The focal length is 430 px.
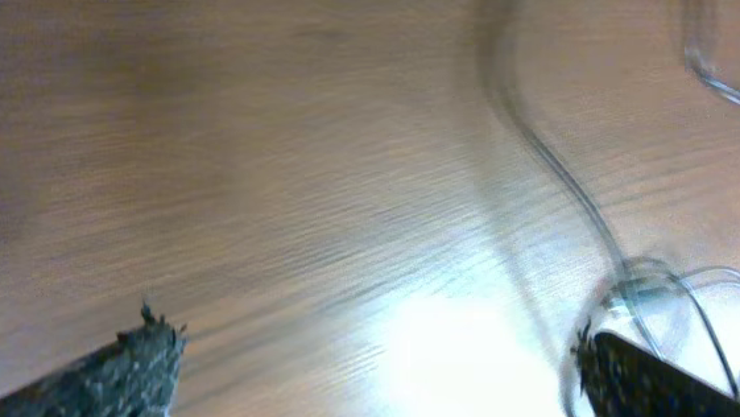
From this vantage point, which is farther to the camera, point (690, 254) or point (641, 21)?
point (690, 254)

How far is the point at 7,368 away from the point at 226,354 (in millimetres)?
55

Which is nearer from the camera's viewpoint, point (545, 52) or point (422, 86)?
point (422, 86)

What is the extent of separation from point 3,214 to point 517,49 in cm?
18.3

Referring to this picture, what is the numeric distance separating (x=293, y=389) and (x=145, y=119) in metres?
0.10

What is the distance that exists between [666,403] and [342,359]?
0.379 feet

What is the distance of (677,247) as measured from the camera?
0.27 metres

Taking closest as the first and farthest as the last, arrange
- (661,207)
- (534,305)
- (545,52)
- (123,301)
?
(123,301)
(545,52)
(534,305)
(661,207)

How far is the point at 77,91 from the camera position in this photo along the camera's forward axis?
0.11 metres

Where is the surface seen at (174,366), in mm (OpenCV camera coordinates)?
(-43, 35, 97)

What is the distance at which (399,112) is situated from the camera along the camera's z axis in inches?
6.21

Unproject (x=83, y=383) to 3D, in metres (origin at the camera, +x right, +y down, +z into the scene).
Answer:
(-0.044, 0.027, 0.069)

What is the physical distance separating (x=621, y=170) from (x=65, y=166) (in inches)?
9.75

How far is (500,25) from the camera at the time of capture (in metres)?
0.17

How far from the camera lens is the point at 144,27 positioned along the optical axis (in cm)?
11.7

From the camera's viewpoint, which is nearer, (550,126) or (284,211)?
(284,211)

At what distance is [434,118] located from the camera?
166 mm

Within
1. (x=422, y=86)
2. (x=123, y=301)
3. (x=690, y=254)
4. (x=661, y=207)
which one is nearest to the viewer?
(x=123, y=301)

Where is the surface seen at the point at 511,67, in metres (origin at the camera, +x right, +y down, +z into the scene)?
(0.061, -0.060, 0.179)

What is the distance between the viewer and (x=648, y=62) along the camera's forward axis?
0.737ft

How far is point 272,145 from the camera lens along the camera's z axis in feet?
0.45

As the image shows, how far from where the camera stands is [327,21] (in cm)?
13.9

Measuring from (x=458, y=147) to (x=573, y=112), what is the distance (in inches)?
2.86
